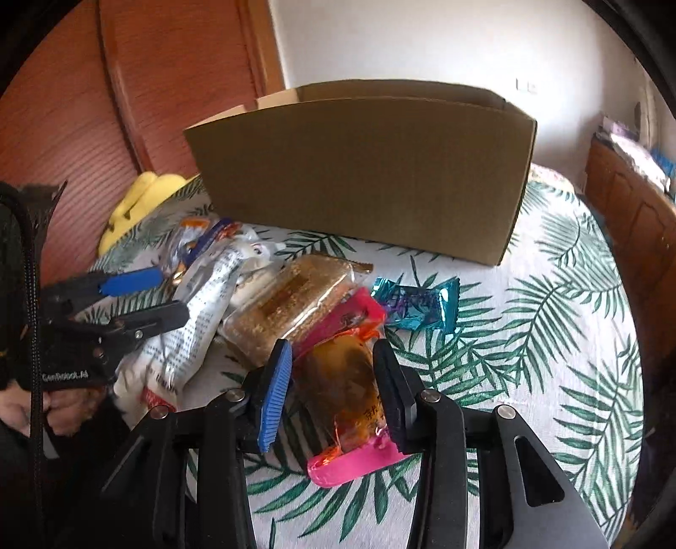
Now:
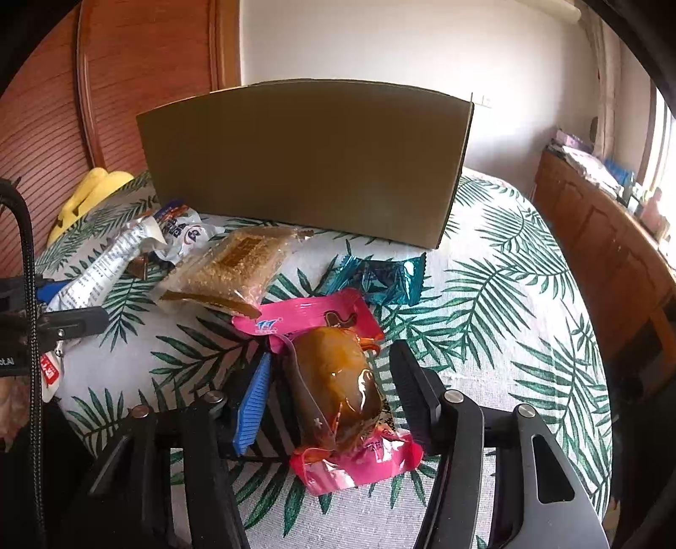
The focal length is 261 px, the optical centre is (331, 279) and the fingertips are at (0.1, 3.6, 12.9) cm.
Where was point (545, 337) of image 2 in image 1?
[593, 360]
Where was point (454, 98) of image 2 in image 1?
[513, 110]
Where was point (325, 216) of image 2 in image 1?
[387, 233]
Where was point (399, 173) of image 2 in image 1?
[463, 192]
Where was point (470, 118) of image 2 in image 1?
[533, 135]
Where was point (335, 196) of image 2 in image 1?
[398, 214]
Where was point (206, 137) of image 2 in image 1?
[262, 155]
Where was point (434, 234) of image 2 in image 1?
[497, 250]
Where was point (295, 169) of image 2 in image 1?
[356, 188]
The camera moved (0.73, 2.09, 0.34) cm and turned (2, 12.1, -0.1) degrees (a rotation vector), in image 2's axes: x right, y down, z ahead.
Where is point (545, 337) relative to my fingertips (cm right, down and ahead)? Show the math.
Same point in image 1: (593, 360)
Lens distortion: too large to triangulate
Depth by eye ~ 13.6 cm
Right of the camera ~ 15.3 cm
Down from the camera ~ 4.1 cm
Offset = (right, down, depth) - fingertips = (15.3, 4.1, 13.6) - (0.1, 3.6, 12.9) = (15.2, 0.5, 0.7) cm
Would the fingertips close on that exact spot? no
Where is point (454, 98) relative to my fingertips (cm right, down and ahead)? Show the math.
Same point in image 1: (513, 110)
Lens distortion: too large to triangulate
Depth by eye ~ 11.5 cm
Right of the camera ~ 7.4 cm
Down from the camera ~ -10.9 cm
Offset = (right, down, depth) - fingertips = (7.4, -10.9, 11.5) - (0.1, 3.6, 12.9) = (7.3, -14.5, -1.4) cm
Would the fingertips close on that exact spot? no
